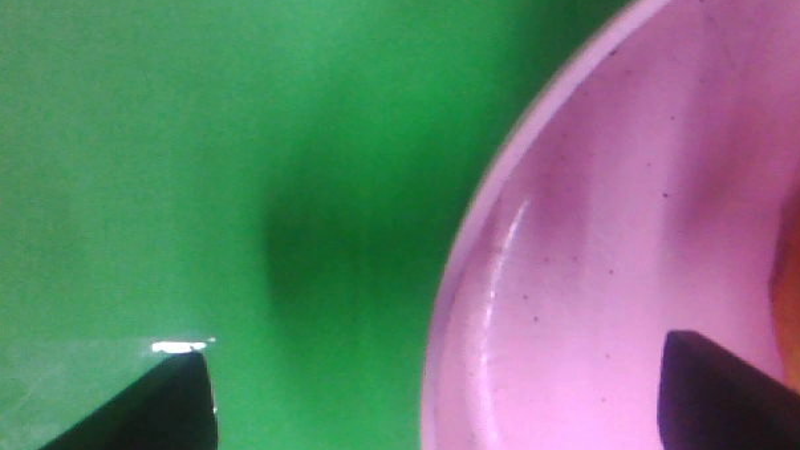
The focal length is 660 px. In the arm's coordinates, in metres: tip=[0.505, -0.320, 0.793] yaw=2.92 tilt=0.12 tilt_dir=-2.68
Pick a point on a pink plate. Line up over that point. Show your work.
Pink plate: pixel (633, 201)
Going straight down, the gripper lands at: (407, 310)
Error right in the image ≈ 0.047 m
Error up in the image ≈ 0.027 m
Image right, in the arm's axes = (cos(yaw), sin(yaw)) = (cos(2.92), sin(2.92)) = (-0.976, 0.220)
Image up, in the arm's axes = (-sin(yaw), cos(yaw)) = (-0.220, -0.976)
Move = error right · image right + error up · image up = 0.047 · (-0.976, 0.220) + 0.027 · (-0.220, -0.976) = (-0.052, -0.016) m
Target = tip + move = (0.505, -0.320) + (-0.052, -0.016) = (0.453, -0.336) m
Length of the move = √((-0.052)² + (-0.016)²) = 0.054 m
Already lined up (within 0.02 m)? 0.054 ≥ 0.02, so no
